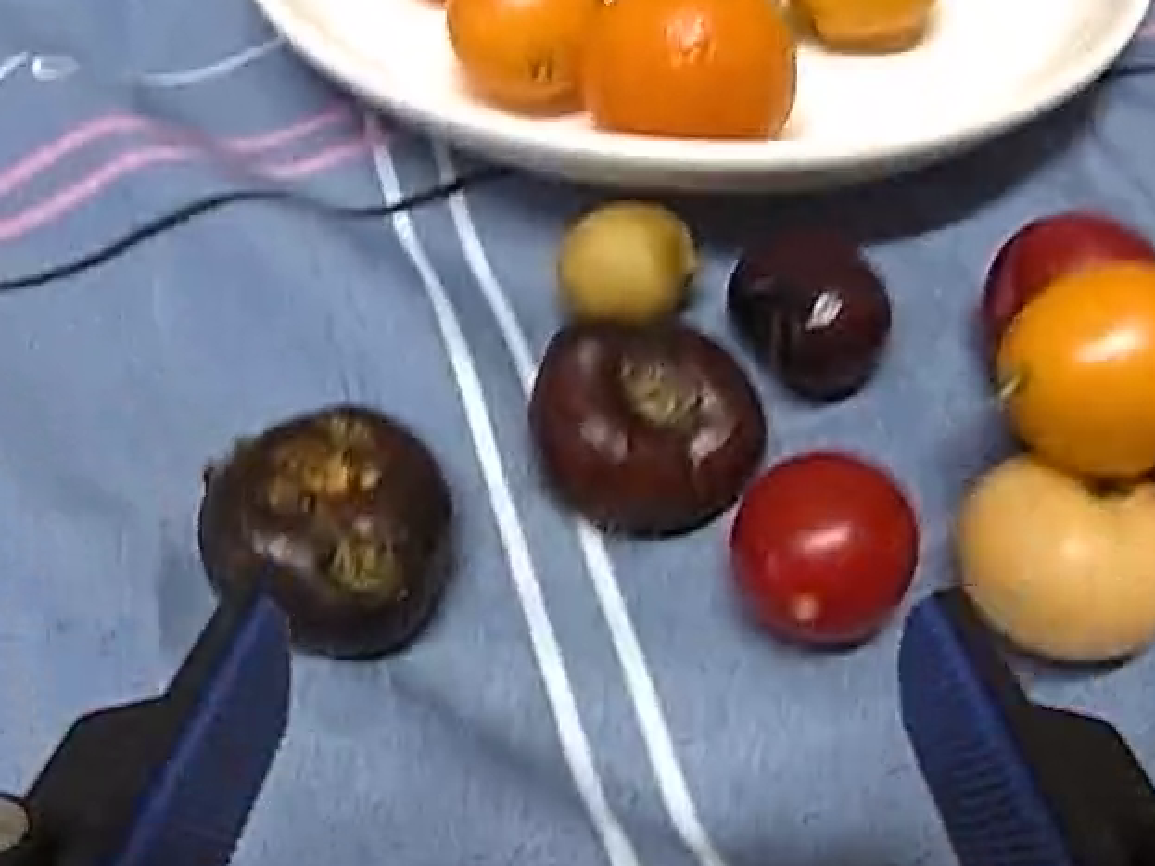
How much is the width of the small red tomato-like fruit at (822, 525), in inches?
1.2 in.
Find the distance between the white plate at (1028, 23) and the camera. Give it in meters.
0.285 m.
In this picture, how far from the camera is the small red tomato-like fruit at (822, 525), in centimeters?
17.5 cm.
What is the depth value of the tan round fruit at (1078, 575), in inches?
6.4 in.
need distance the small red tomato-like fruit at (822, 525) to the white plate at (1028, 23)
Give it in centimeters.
17.6 cm.
